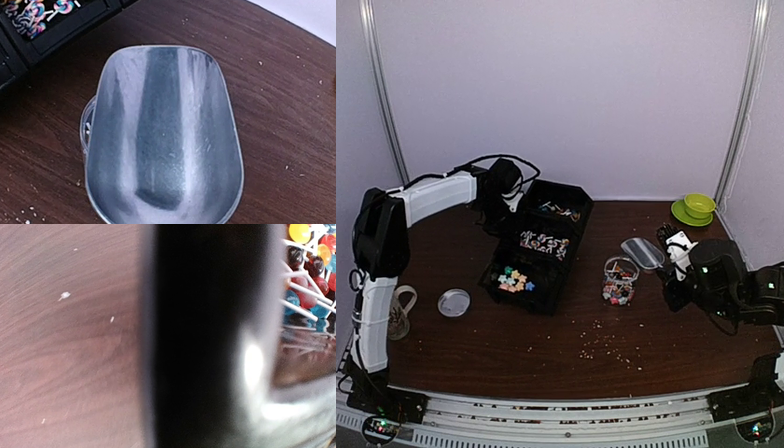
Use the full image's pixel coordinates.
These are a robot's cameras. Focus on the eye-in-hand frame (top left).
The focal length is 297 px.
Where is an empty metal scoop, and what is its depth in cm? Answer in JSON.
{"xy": [162, 137], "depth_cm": 13.7}
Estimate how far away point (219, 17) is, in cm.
49.1
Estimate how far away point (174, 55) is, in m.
0.15
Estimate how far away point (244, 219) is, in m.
0.29
